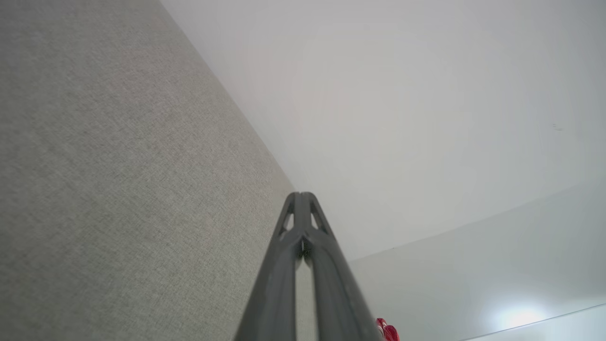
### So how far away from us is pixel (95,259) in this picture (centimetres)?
13.8 centimetres.

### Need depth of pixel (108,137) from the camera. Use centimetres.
17.6 centimetres.

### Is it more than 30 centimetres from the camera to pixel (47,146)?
No.

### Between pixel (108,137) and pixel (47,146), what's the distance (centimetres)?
4.0 centimetres.

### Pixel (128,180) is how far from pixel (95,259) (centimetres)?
5.9 centimetres.

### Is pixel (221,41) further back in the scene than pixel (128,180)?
Yes.

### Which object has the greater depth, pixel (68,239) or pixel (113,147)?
Pixel (113,147).

